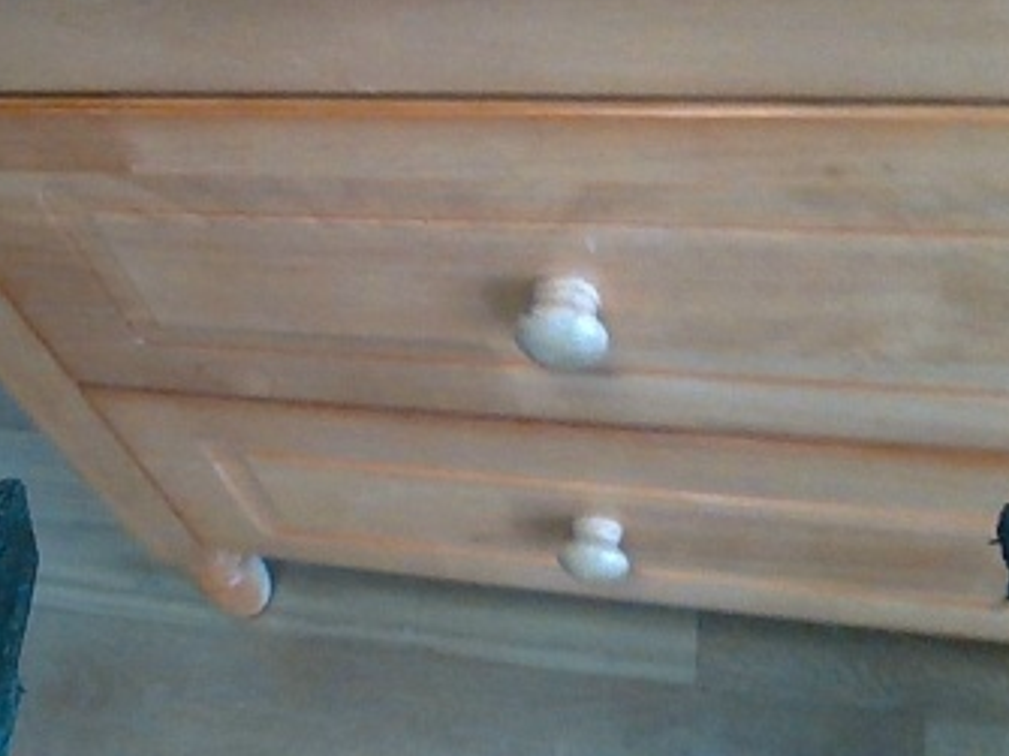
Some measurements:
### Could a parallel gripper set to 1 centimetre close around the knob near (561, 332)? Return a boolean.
false

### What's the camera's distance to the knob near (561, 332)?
about 0.312 metres

